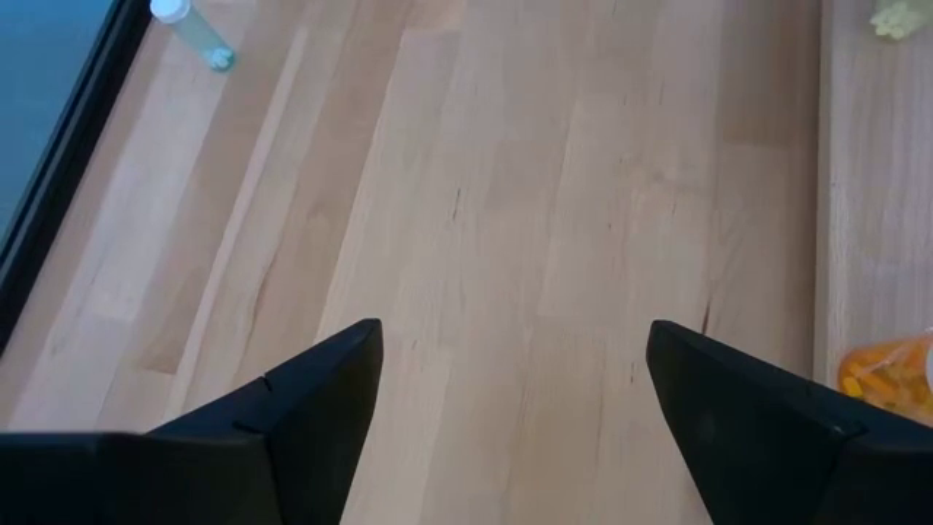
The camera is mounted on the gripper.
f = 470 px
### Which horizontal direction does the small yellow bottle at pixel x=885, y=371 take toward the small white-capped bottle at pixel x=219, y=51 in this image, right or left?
left

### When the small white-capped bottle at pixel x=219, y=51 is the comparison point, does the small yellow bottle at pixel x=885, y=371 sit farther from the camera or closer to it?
closer

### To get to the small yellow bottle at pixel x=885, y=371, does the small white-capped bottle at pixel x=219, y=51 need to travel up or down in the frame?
down

